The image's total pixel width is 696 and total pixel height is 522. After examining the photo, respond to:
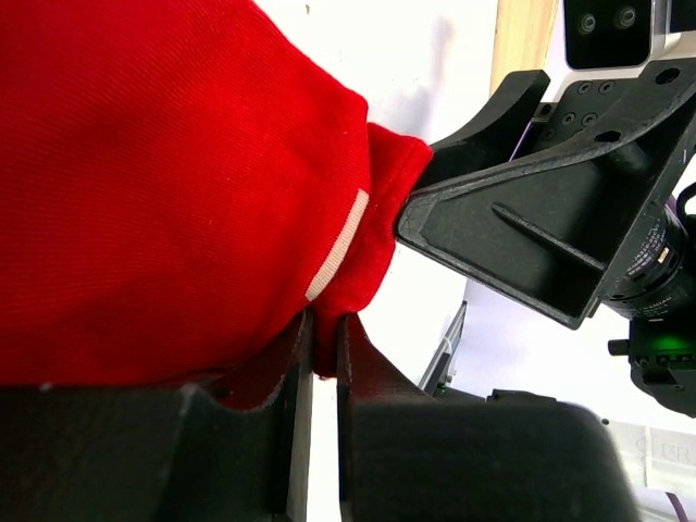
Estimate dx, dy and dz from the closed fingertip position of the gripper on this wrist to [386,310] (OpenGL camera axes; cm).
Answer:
(3.1, -1.2, -12.1)

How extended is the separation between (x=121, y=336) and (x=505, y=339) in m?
0.765

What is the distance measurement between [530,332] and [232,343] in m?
0.726

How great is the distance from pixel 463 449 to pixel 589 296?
13.8 centimetres

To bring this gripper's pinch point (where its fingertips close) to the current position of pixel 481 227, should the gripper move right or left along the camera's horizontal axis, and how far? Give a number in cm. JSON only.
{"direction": "right", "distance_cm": 4.9}

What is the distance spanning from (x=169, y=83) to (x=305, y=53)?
0.057 metres

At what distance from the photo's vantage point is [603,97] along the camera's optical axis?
0.583 ft

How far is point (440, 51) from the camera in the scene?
0.265 metres

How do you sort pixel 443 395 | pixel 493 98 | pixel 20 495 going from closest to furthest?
pixel 20 495, pixel 493 98, pixel 443 395

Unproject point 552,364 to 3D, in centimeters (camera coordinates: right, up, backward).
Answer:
(36.2, -17.7, -74.1)

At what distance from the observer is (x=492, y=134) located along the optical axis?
188 millimetres

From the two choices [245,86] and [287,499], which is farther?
[245,86]

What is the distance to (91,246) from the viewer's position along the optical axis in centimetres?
7.4

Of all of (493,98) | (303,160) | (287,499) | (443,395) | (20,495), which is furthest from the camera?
(443,395)

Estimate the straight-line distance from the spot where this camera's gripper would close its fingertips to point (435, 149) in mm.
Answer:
83

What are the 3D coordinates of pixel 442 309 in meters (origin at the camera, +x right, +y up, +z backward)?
(0.115, -0.055, -0.511)

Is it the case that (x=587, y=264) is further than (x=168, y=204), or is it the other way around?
(x=587, y=264)

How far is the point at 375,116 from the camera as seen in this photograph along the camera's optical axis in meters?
0.187

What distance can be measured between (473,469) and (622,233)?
0.145m

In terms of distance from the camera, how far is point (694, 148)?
0.481 feet

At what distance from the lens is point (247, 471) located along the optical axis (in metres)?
0.045

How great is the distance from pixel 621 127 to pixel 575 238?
40 mm

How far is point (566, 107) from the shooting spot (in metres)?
0.190

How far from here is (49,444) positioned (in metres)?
0.032

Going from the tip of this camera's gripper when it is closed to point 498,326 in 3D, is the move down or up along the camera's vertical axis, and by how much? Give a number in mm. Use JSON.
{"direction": "down", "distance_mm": 96}

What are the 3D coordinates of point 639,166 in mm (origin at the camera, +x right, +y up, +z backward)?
(102, 34, -146)
